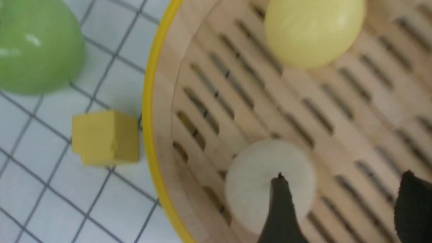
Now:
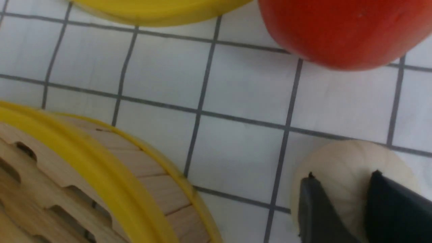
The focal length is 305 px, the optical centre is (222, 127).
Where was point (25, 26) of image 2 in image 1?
out of view
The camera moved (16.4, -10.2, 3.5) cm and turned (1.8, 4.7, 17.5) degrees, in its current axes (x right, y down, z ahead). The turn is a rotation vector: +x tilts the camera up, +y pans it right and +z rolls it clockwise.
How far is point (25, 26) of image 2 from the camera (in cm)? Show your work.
Same point in image 1: out of view, so can't triangulate
Depth by eye ≈ 23.9 cm
